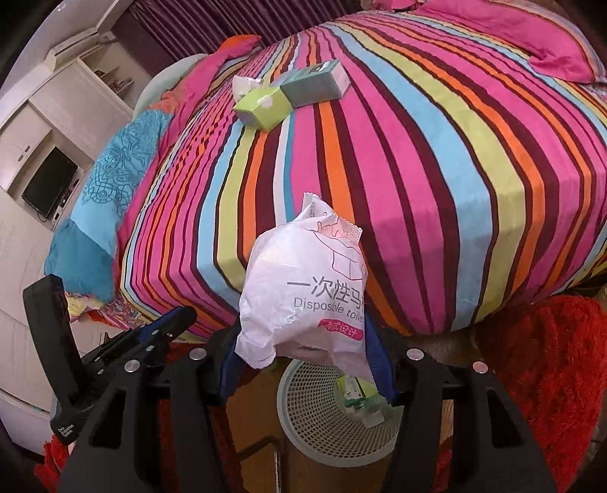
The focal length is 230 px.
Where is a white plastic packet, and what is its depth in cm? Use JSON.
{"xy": [304, 295], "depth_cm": 9.5}
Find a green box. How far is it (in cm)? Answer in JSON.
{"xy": [261, 108], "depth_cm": 27.4}
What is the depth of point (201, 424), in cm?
4.5
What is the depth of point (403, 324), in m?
0.283
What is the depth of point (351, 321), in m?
0.099
